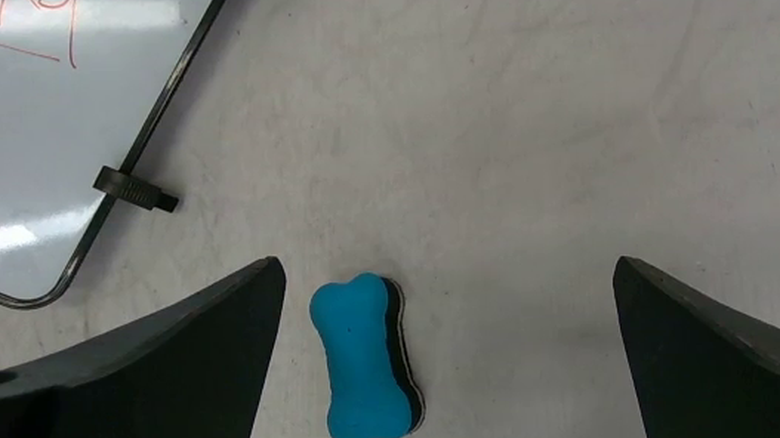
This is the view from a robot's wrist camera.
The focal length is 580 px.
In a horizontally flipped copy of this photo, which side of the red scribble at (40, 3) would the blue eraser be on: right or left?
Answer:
left
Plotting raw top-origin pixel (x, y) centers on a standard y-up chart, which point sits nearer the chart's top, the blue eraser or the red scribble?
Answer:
the blue eraser
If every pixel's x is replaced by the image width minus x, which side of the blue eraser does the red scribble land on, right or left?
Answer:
right
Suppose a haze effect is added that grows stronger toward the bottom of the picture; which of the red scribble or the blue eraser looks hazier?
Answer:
the blue eraser
